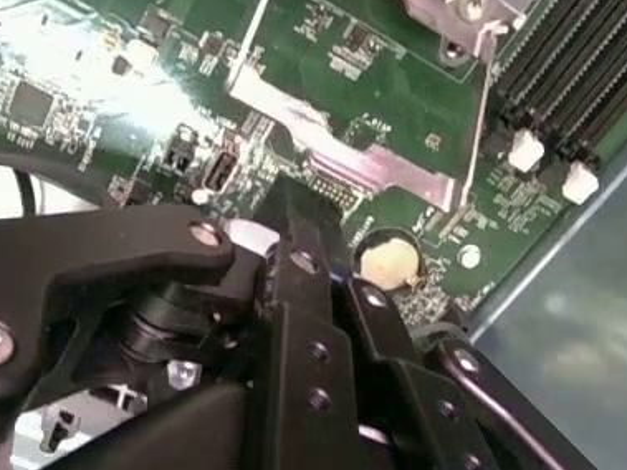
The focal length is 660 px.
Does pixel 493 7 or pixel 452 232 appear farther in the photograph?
pixel 452 232

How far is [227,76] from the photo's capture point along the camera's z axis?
192 mm

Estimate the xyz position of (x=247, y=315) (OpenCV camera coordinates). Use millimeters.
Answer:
(-12, 15, 119)

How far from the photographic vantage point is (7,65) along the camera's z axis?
0.606 feet

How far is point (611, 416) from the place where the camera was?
0.762ft

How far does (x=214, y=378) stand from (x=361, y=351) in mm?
27

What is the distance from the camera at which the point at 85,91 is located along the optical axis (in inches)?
7.49

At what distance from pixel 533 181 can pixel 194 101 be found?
11.0 centimetres

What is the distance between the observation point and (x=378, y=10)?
18.6 centimetres

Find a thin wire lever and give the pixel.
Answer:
(258, 4)

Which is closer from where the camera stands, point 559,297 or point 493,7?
point 493,7

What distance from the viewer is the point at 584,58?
19.4 cm

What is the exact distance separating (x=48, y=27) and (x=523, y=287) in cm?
16.9

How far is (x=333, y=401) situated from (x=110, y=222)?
1.80 inches

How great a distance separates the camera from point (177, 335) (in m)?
0.11

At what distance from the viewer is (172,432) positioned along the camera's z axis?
77mm

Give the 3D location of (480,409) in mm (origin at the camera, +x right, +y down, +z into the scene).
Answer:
(29, 30, 116)

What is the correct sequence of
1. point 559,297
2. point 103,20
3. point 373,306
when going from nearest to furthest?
point 373,306, point 103,20, point 559,297
